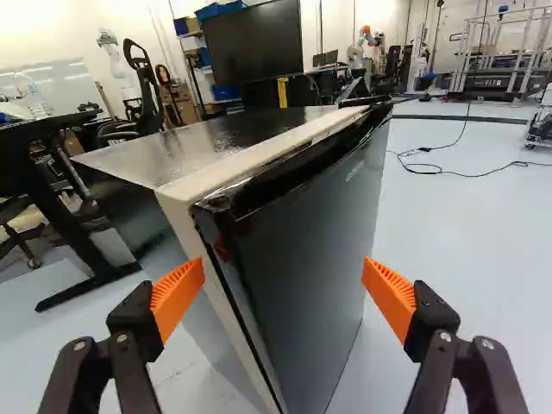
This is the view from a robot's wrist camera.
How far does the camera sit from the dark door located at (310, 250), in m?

Maybe 0.25 m.

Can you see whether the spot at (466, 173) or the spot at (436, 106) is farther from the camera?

Looks like the spot at (436, 106).

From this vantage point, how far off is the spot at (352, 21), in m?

It's 6.07 m away.

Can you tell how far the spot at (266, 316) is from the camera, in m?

About 0.21 m from the camera.

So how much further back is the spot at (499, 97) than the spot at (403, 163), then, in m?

Estimated 1.92 m.

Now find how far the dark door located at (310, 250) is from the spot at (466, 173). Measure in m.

I'd say 2.27 m.

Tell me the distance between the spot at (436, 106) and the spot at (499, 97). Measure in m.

Estimated: 1.17 m.

